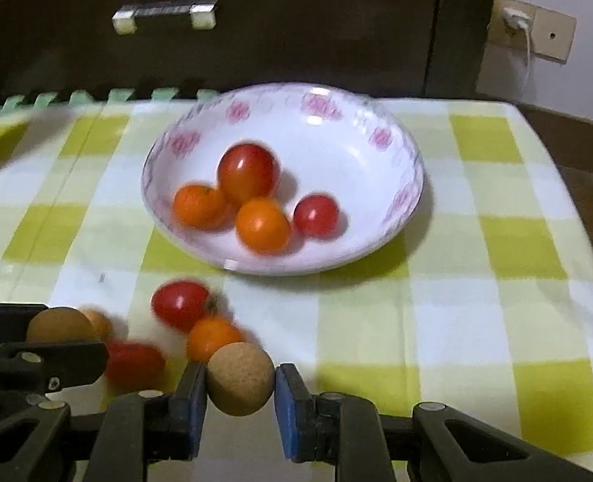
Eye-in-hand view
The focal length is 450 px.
Which is further into the scene, the spot at pixel x=496, y=245 or the spot at pixel x=435, y=72?
Answer:
the spot at pixel x=435, y=72
So how far away from us is the spot at pixel x=84, y=122 in this picture (cm)?
Answer:
38.4 centimetres
Judge whether the spot at pixel x=578, y=90 lies more than 40 centimetres away from the camera.
Answer:
yes
Which one is closer to the lens, the spot at pixel x=257, y=337 or the spot at pixel x=165, y=134, in this image?
Answer:
the spot at pixel x=257, y=337
how far away is the spot at pixel x=232, y=169 from the camera in this shot
(in cm)
Answer:
27.9 centimetres
